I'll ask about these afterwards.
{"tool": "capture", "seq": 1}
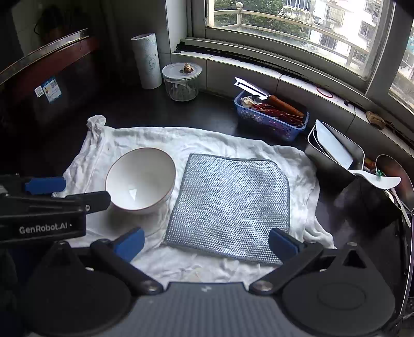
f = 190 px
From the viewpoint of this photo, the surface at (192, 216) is 0.305 m away.
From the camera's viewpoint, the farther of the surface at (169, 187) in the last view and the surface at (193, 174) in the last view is the surface at (193, 174) in the last view.
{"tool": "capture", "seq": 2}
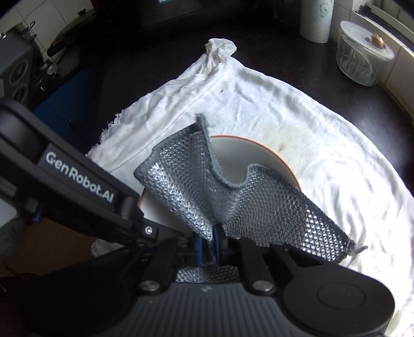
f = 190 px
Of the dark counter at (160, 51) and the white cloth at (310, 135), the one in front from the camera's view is the white cloth.
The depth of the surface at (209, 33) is 0.337 m.
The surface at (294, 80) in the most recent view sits 0.242 m from the camera.
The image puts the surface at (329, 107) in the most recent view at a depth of 0.214 m.
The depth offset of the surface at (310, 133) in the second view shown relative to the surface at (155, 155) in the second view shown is 0.089 m.
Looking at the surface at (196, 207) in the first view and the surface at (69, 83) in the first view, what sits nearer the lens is the surface at (196, 207) in the first view.
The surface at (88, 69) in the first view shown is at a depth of 0.427 m.
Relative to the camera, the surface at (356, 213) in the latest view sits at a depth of 0.155 m.
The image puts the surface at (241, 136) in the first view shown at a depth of 0.416 m.
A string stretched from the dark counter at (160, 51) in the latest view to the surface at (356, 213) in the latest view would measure 0.441 m.
